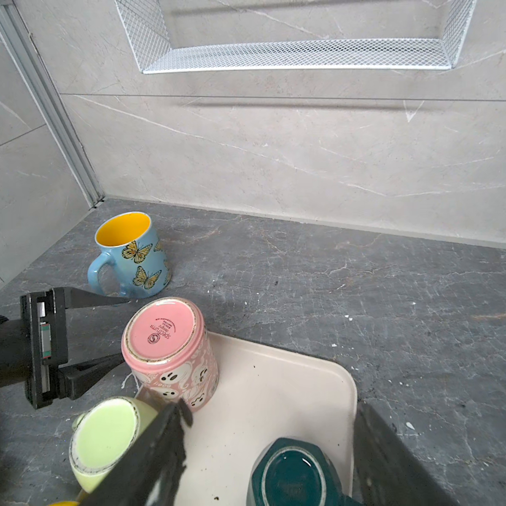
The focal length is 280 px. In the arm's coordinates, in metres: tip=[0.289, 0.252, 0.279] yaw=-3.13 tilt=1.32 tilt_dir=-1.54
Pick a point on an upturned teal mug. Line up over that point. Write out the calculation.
Upturned teal mug: pixel (293, 478)
Where the gripper would land: below the image
Error right in the image ≈ 0.010 m
Error up in the image ≈ 0.019 m
Image right, in the arm's axes = (cos(yaw), sin(yaw)) = (cos(-3.13), sin(-3.13)) = (-1.000, -0.012)
Image up, in the arm's axes = (-sin(yaw), cos(yaw)) = (0.012, -1.000)
Move = error right × image right + error up × image up = 0.010 × (-1.000, -0.012) + 0.019 × (0.012, -1.000) = (-0.010, -0.019) m
New position = tip + move = (0.289, 0.252) + (-0.010, -0.019) = (0.279, 0.233) m
Distance to move = √((-0.010)² + (-0.019)²) = 0.021 m
Lined up to begin with (within 0.02 m)? 0.021 ≥ 0.02, so no
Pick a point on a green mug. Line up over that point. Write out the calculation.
Green mug: pixel (105, 437)
Where the gripper would land: below the image
Error right in the image ≈ -0.149 m
Error up in the image ≈ 0.051 m
Image right, in the arm's axes = (cos(yaw), sin(yaw)) = (cos(-3.13), sin(-3.13)) = (-1.000, -0.012)
Image up, in the arm's axes = (-sin(yaw), cos(yaw)) = (0.012, -1.000)
Move = error right × image right + error up × image up = -0.149 × (-1.000, -0.012) + 0.051 × (0.012, -1.000) = (0.150, -0.049) m
New position = tip + move = (0.289, 0.252) + (0.150, -0.049) = (0.439, 0.203) m
Distance to move = √(0.150² + (-0.049)²) = 0.158 m
Lined up to begin with (within 0.02 m)? 0.158 ≥ 0.02, so no
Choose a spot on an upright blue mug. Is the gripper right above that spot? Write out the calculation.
Upright blue mug: pixel (135, 258)
Where the gripper would land: below the image
Error right in the image ≈ -0.210 m
Error up in the image ≈ 0.287 m
Image right, in the arm's axes = (cos(yaw), sin(yaw)) = (cos(-3.13), sin(-3.13)) = (-1.000, -0.012)
Image up, in the arm's axes = (-sin(yaw), cos(yaw)) = (0.012, -1.000)
Move = error right × image right + error up × image up = -0.210 × (-1.000, -0.012) + 0.287 × (0.012, -1.000) = (0.213, -0.284) m
New position = tip + move = (0.289, 0.252) + (0.213, -0.284) = (0.502, -0.032) m
Distance to move = √(0.213² + (-0.284)²) = 0.355 m
Lined up (within 0.02 m)? 0.355 ≥ 0.02, so no
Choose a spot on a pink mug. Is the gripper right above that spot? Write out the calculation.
Pink mug: pixel (165, 333)
Where the gripper would land: below the image
Error right in the image ≈ -0.116 m
Error up in the image ≈ 0.140 m
Image right, in the arm's axes = (cos(yaw), sin(yaw)) = (cos(-3.13), sin(-3.13)) = (-1.000, -0.012)
Image up, in the arm's axes = (-sin(yaw), cos(yaw)) = (0.012, -1.000)
Move = error right × image right + error up × image up = -0.116 × (-1.000, -0.012) + 0.140 × (0.012, -1.000) = (0.118, -0.139) m
New position = tip + move = (0.289, 0.252) + (0.118, -0.139) = (0.407, 0.113) m
Distance to move = √(0.118² + (-0.139)²) = 0.182 m
Lined up (within 0.02 m)? 0.182 ≥ 0.02, so no
